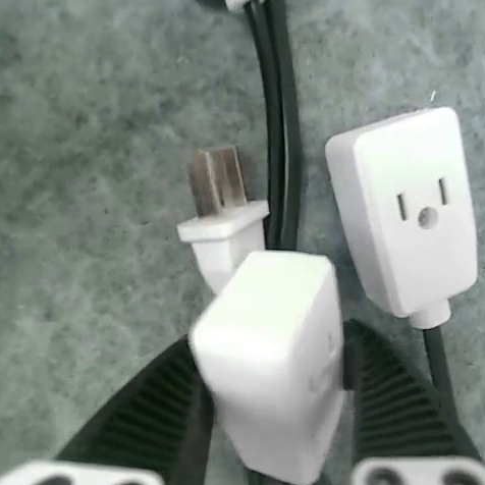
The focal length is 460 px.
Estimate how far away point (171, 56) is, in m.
0.110
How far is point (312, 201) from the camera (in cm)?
12.6
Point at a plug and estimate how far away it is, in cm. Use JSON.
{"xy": [267, 326], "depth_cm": 9.7}
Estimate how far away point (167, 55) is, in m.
0.110
